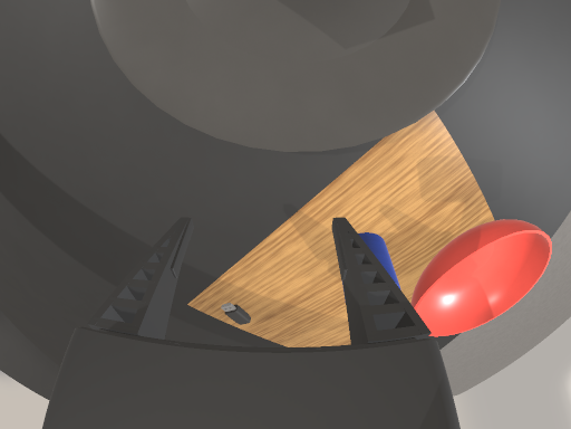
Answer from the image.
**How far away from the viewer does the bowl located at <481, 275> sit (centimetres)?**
25.3 centimetres

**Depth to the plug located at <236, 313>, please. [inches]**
11.0 inches

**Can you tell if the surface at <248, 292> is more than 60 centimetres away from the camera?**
no

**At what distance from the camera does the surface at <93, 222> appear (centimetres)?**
21.6 centimetres

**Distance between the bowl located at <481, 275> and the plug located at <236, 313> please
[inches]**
11.1 inches

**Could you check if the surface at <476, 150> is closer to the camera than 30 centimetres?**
yes

